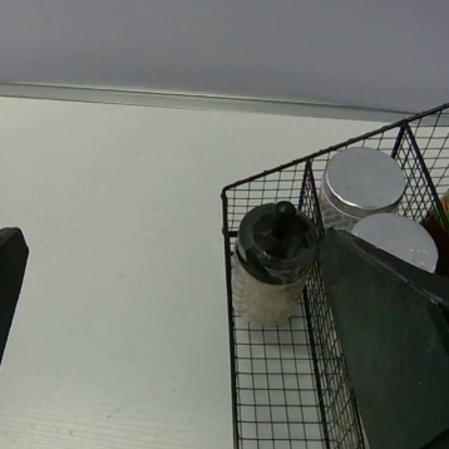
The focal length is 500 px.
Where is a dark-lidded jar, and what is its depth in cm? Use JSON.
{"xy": [276, 245], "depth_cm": 37.3}
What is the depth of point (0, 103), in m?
0.743
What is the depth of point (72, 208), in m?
0.600
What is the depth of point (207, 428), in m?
0.429
